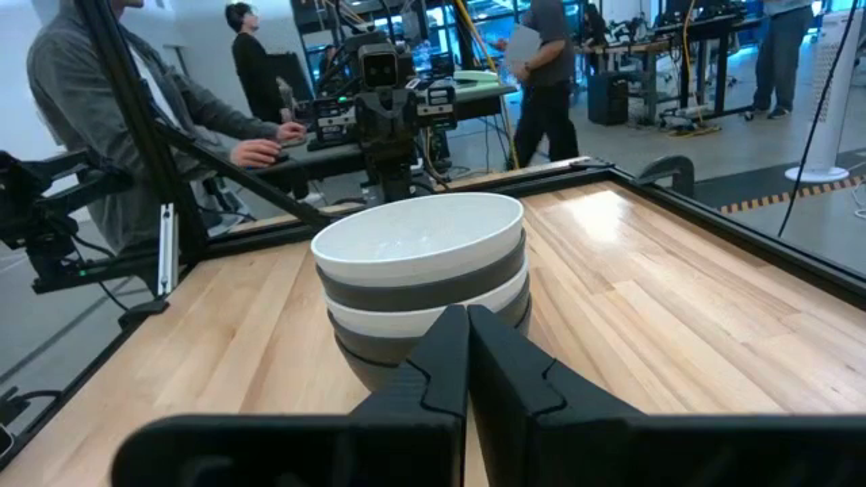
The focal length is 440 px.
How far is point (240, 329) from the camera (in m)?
0.517
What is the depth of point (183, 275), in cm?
72.2
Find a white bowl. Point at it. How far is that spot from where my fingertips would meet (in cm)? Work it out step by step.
Where the fingertips would meet: at (472, 321), depth ~ 10.9 cm
White bowl: at (420, 241), depth ~ 37.2 cm
Forward = object depth - fingertip depth = 37.2 - 10.9 = 26.3 cm
Right of the fingertips ~ -1.9 cm
Down from the fingertips ~ -2.3 cm
Total distance = sqrt(forward**2 + right**2 + down**2) = sqrt(26.3**2 + (-1.9)**2 + (-2.3)**2) = 26.5 cm
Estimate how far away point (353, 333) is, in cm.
28.1
